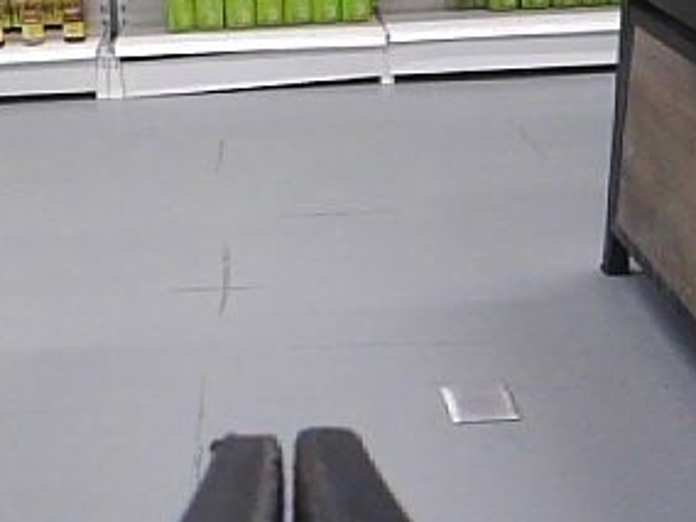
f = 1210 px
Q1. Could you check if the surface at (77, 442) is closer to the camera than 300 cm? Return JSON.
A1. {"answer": true}

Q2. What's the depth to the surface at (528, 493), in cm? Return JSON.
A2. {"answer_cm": 182.2}

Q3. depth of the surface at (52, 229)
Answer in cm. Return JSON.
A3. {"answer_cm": 285.9}

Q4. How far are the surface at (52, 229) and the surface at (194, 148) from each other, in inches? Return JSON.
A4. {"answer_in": 26.6}

